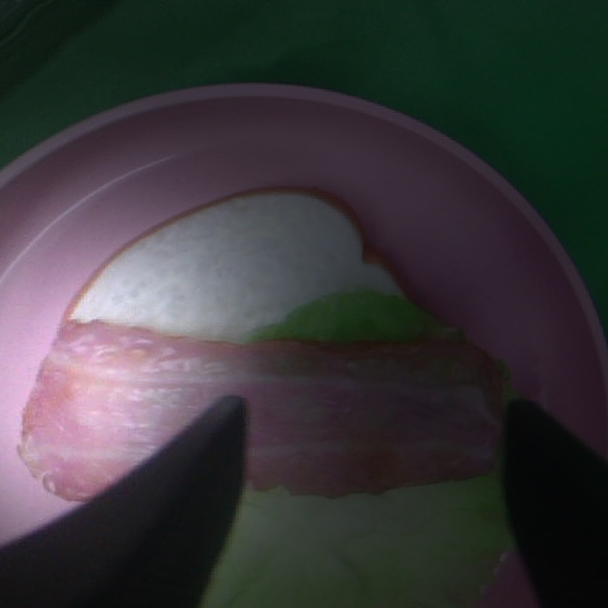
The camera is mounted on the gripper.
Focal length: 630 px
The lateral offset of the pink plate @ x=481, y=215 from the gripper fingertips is 3.2 cm to the right.
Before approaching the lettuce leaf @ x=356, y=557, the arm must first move 0.6 cm to the left and 6.9 cm down.
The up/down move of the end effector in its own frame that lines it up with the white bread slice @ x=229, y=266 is 1.3 cm up.
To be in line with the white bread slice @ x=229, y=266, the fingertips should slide 4.1 cm to the left.
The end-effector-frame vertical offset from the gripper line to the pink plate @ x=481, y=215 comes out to 2.2 cm up.
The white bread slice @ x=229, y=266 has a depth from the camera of 17.7 cm.
